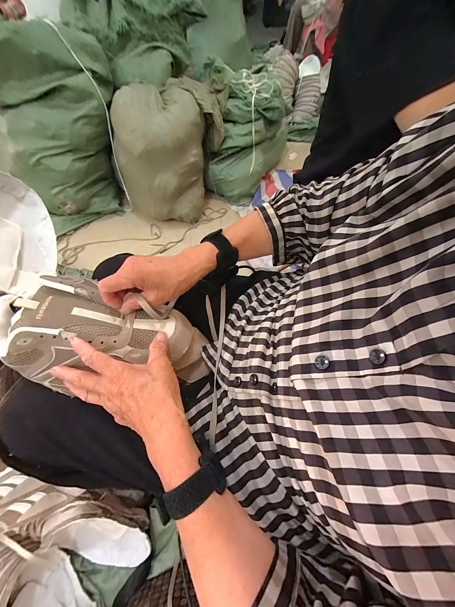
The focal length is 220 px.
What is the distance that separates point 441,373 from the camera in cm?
14.0

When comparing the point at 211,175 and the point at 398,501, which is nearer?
the point at 398,501

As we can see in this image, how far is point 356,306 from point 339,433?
100 millimetres

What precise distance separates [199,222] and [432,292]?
3.554 feet

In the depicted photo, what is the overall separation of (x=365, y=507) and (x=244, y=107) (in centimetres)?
125.4

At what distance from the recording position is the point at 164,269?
287 millimetres

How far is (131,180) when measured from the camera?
1051 millimetres

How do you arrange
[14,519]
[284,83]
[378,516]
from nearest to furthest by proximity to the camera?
[378,516]
[14,519]
[284,83]

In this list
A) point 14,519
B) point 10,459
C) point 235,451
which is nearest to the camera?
point 235,451

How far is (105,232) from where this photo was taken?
3.745ft

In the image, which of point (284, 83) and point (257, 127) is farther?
point (284, 83)

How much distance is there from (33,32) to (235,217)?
91.7 centimetres

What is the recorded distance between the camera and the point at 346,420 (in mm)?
169

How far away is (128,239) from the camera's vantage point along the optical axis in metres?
1.110

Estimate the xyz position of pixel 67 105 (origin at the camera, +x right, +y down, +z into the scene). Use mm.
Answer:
(-637, -787, 888)

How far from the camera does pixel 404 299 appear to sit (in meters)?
0.153

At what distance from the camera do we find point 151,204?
1087mm

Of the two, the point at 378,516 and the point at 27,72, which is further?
the point at 27,72

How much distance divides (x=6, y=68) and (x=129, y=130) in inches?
16.84

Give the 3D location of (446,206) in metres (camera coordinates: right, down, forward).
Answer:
(0.151, -0.067, 0.154)

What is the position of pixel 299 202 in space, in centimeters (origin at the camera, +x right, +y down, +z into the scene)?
(10.2, -14.2, 31.5)

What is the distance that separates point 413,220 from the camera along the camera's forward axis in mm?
165

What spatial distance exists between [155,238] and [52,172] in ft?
1.645
